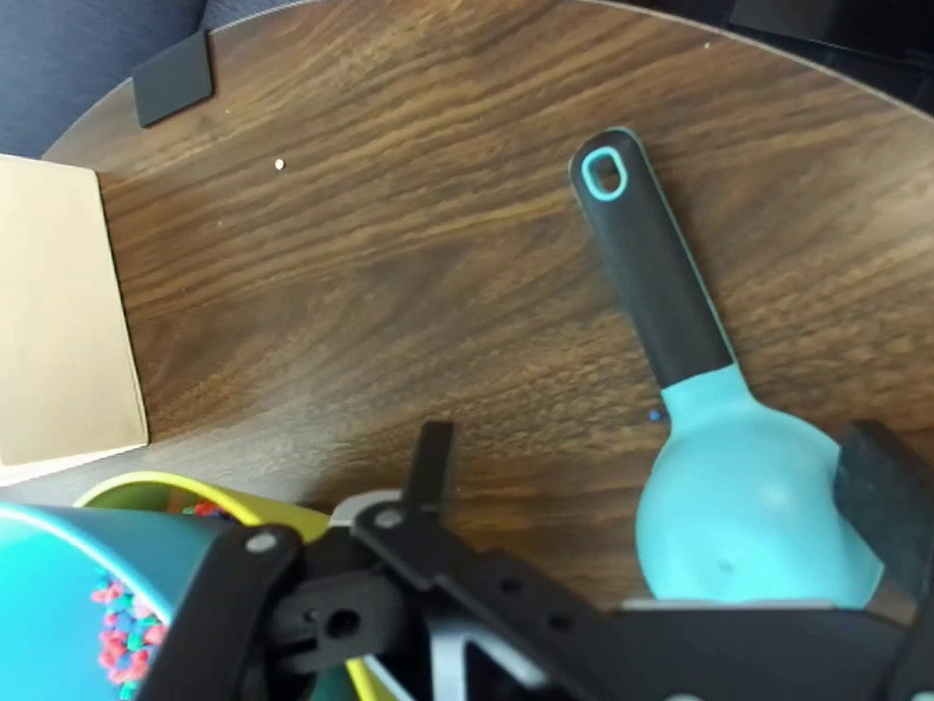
<question>Edge to edge, how wide is the handle?</question>
<answer>2 centimeters.</answer>
